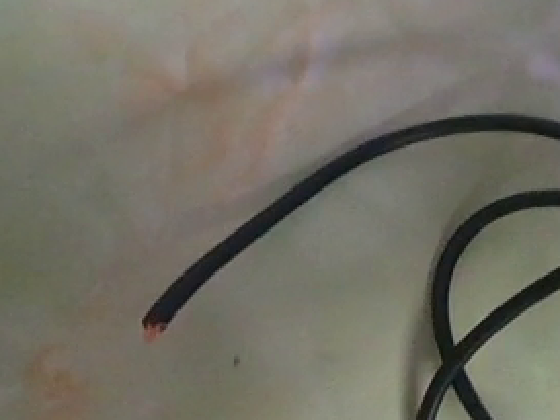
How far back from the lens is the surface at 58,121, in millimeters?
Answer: It's 128 millimeters away.
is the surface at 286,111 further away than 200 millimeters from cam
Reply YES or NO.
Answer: NO.
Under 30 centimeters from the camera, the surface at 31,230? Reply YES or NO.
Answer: YES.
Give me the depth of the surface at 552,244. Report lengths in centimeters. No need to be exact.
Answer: 15 centimeters, roughly.
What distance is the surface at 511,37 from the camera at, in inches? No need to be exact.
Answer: Estimated at 6 inches.
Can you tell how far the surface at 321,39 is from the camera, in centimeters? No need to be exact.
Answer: That's 14 centimeters.
